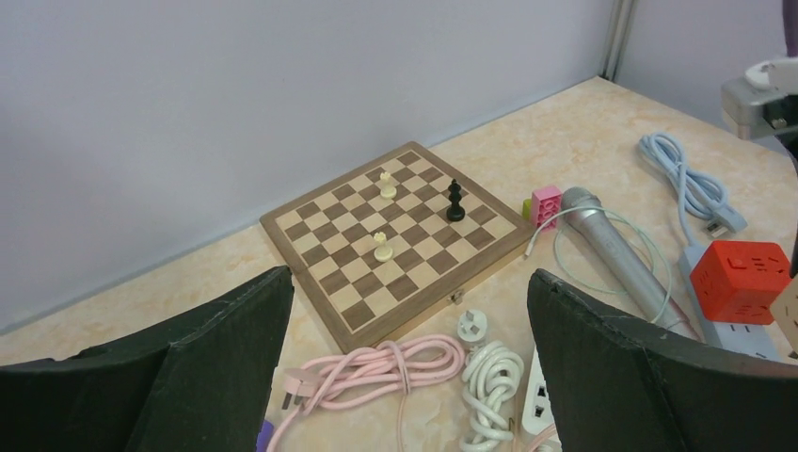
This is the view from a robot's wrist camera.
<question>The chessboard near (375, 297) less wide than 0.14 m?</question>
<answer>no</answer>
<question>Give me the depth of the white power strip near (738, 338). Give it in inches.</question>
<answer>15.5 in</answer>
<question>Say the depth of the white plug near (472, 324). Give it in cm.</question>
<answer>42.1 cm</answer>
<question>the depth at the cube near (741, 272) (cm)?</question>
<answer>37.6 cm</answer>
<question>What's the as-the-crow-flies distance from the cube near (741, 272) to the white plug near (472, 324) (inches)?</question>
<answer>10.0 in</answer>
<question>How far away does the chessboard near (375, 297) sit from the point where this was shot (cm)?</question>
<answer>48.5 cm</answer>
